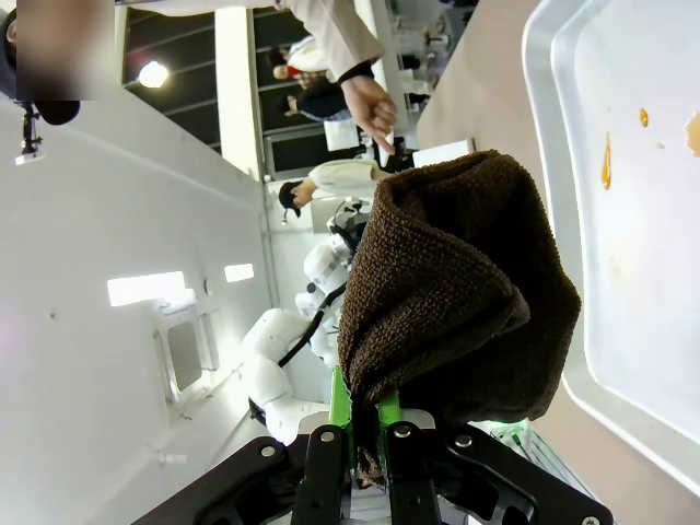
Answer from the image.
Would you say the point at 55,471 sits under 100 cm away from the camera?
no
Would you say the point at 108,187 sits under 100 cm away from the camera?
no
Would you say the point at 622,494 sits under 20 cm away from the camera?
no
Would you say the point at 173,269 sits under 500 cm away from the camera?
yes
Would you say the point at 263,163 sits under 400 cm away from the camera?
no
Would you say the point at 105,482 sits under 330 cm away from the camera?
yes
